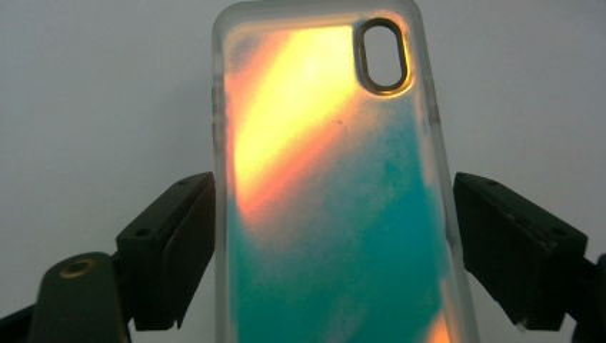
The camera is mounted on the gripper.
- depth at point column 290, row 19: 99 millimeters
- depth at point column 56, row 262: 146 millimeters
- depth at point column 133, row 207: 156 millimeters
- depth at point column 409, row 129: 90 millimeters
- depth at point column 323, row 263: 83 millimeters
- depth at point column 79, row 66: 188 millimeters
